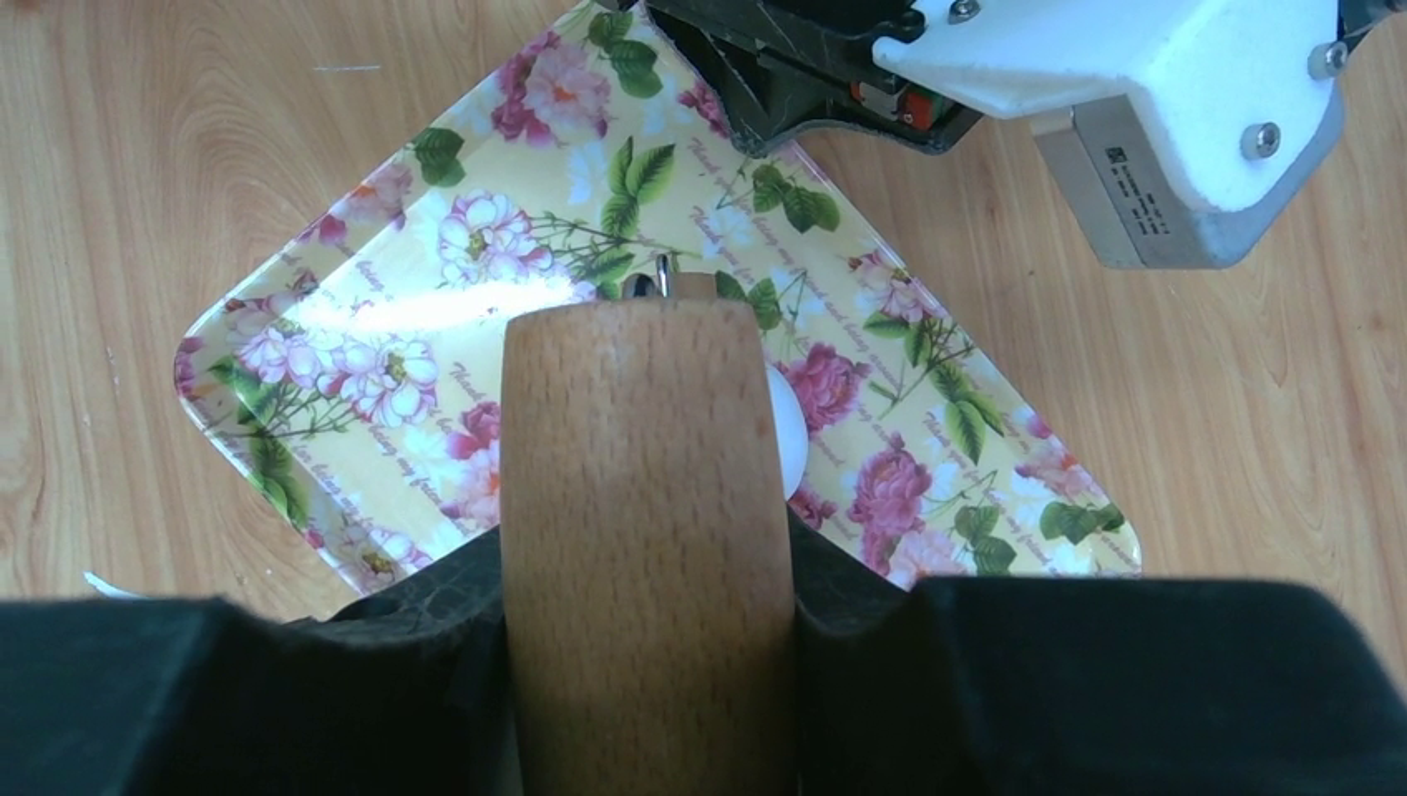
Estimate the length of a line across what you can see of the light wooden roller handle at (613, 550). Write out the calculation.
Real span ~ 3.2 cm
Edge pixels: (503, 554), (787, 544)
Apparent span = sqrt((787 - 503)**2 + (554 - 544)**2) = 284 px
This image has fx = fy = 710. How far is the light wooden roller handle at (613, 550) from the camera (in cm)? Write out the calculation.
Depth = focal length * real span / apparent span = 710 * 3.2 / 284 = 8.0 cm
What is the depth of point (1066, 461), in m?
0.264
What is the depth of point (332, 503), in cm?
24.3
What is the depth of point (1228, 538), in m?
0.289
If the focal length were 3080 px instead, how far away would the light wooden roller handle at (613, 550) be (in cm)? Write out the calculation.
Depth = focal length * real span / apparent span = 3080 * 3.2 / 284 = 34.7 cm
